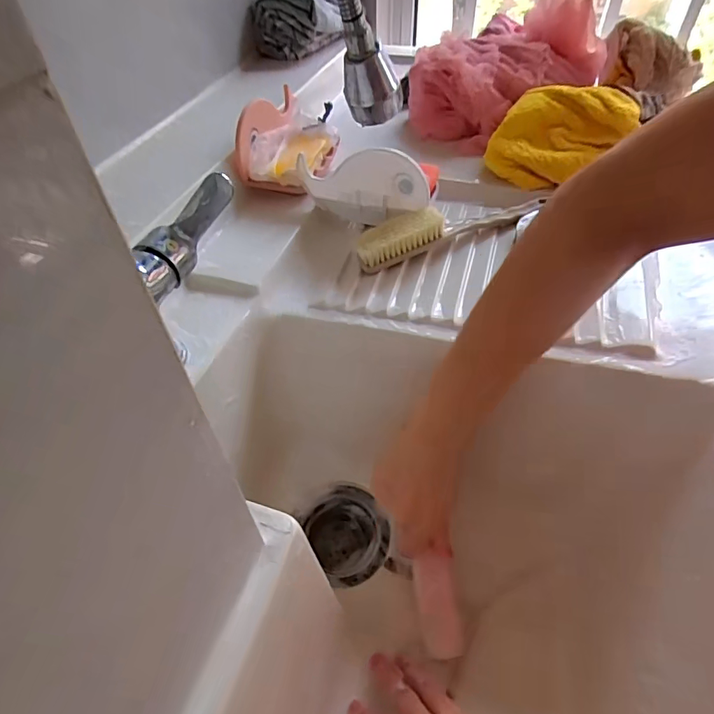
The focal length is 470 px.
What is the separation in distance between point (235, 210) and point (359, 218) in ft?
0.444

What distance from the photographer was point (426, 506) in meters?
0.422

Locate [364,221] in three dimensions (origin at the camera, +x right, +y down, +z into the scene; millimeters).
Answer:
(8, -151, 519)

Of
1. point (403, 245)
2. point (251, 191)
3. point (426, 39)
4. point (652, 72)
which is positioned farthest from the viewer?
point (426, 39)

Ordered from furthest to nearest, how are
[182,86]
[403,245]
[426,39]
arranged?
[426,39] > [182,86] > [403,245]

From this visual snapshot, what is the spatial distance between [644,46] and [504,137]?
275 millimetres

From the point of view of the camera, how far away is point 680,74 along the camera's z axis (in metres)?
0.612

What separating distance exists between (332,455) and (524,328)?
274 millimetres

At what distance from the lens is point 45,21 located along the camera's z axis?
62.4 cm

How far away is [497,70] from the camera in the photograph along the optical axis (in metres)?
0.568

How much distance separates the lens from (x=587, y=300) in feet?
1.003

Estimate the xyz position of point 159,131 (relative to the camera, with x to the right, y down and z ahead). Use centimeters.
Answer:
(-24.2, -27.6, 57.0)

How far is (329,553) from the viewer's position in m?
0.527

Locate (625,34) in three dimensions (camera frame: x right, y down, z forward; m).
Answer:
(0.362, -0.435, 0.628)

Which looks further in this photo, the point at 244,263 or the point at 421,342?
the point at 244,263

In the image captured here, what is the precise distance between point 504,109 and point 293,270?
0.349m

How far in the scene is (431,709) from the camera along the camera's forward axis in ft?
1.183

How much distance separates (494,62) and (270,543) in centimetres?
60.3

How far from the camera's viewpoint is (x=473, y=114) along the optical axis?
587 mm

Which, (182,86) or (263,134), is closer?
(263,134)

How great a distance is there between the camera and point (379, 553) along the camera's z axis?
48.5 cm

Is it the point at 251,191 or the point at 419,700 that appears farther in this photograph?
the point at 251,191
